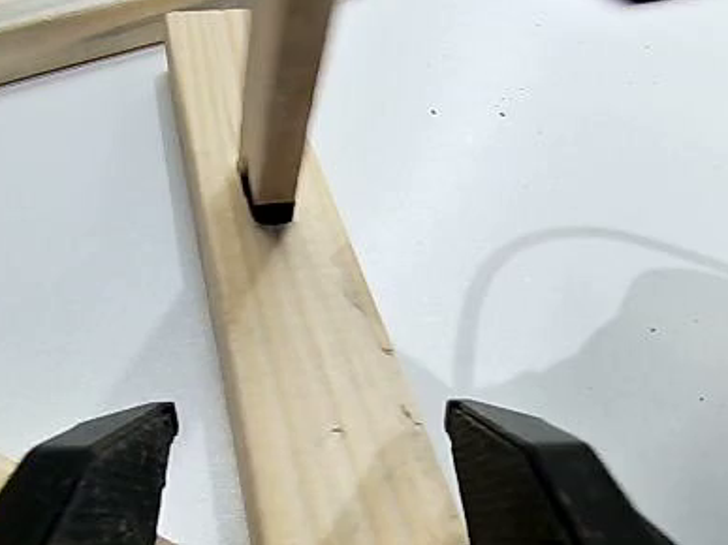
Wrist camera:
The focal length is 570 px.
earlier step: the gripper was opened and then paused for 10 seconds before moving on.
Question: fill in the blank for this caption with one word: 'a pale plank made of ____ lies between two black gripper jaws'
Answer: wood

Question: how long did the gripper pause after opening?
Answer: 10 seconds

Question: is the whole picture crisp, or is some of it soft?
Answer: some of it is soft, with the edges of the upright stick looking a bit blurry.

Question: Find the distance between the surface at (347, 544) and the leg seen at (303, 322).
Answer: 5.3 cm

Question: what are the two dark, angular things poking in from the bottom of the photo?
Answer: the gripper's jaws

Question: What's the camera's distance to the leg seen at (303, 322)?
Answer: 13.0 cm

